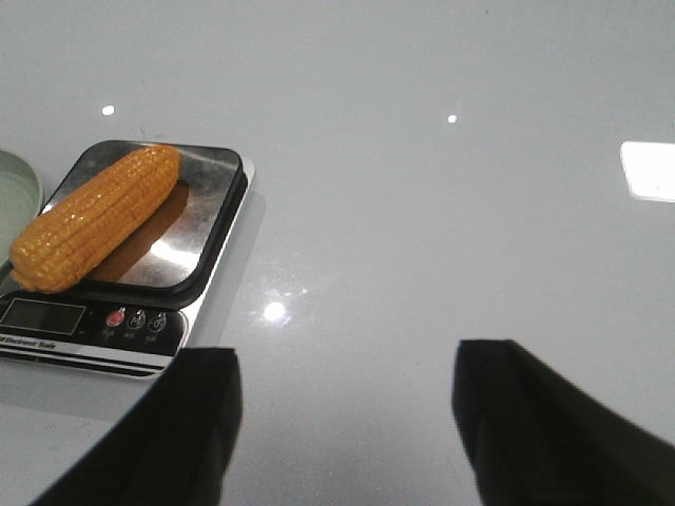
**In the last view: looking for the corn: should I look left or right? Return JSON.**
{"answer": "left"}

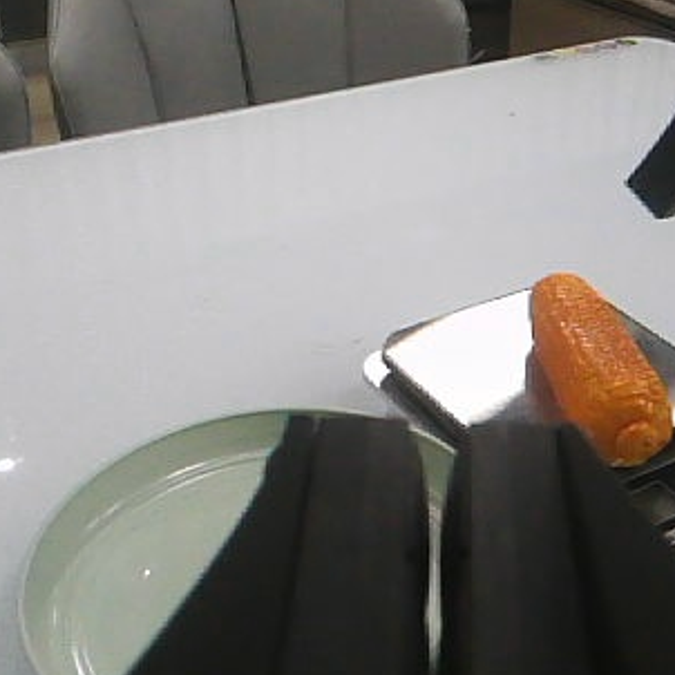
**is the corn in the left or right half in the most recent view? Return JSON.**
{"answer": "right"}

